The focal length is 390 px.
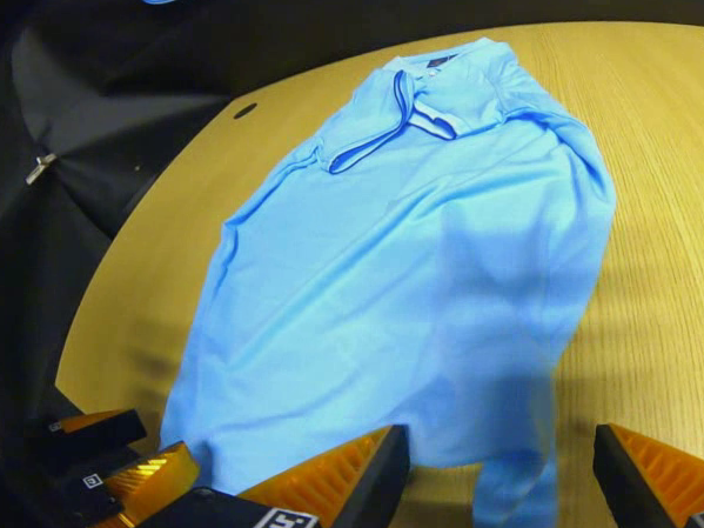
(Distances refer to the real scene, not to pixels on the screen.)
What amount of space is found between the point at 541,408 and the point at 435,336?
2.84 inches

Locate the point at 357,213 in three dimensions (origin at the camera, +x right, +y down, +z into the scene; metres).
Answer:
(0.004, -0.045, 0.300)

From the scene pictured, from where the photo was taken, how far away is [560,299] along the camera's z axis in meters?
0.18

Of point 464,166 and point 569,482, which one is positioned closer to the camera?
point 569,482

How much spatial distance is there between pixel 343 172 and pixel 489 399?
0.871 feet

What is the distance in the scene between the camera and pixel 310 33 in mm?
610

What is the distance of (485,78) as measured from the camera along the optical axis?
1.272 ft

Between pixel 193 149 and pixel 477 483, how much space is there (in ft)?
2.51

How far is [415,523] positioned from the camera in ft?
0.47

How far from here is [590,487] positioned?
11.4 centimetres

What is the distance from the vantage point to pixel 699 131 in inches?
7.80

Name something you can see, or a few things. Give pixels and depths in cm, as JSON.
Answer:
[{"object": "shirt", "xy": [400, 269], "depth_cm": 24.1}]

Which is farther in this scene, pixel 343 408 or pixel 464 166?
pixel 464 166

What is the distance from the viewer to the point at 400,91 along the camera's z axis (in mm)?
360

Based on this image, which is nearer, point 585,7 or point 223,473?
point 223,473

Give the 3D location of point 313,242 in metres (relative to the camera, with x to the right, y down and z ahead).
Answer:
(-0.032, -0.019, 0.303)

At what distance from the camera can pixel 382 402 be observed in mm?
193

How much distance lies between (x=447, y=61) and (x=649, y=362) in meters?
0.48
